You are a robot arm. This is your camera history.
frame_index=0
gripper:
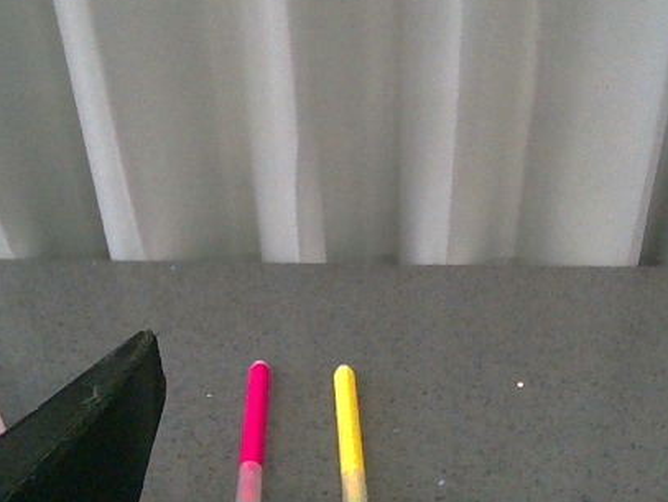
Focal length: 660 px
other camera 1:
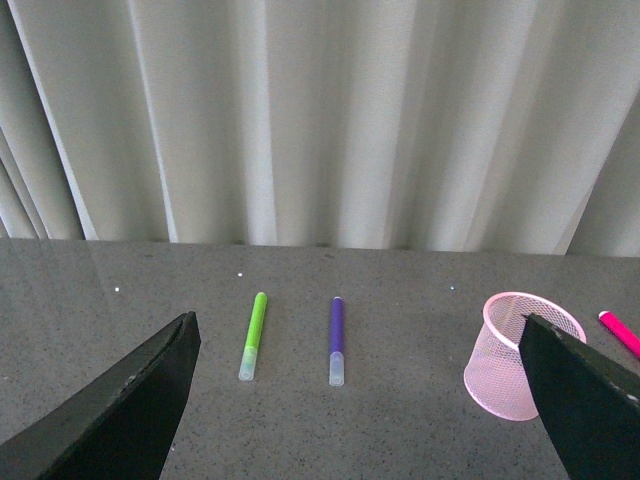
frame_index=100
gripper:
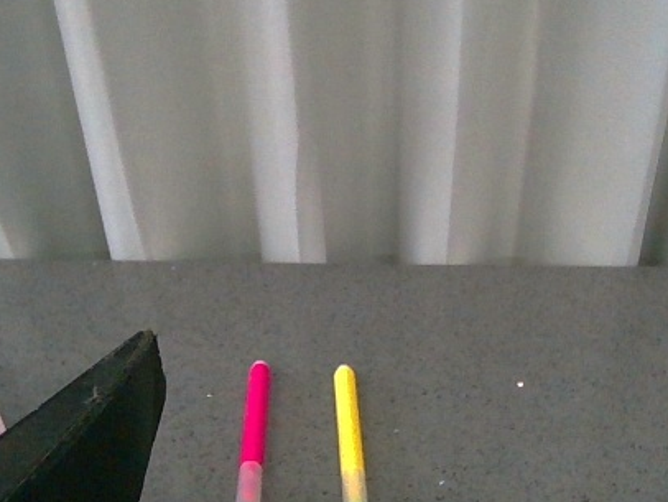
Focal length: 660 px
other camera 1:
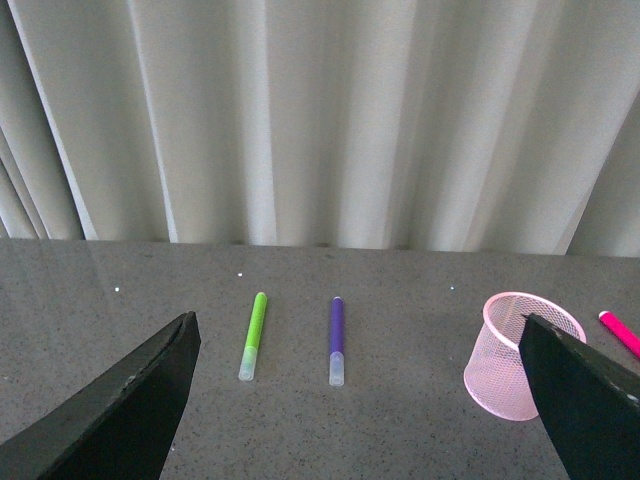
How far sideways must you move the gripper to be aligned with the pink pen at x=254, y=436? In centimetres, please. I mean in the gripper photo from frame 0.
left 8.7
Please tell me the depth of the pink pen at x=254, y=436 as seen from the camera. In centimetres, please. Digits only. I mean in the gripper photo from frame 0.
44.9
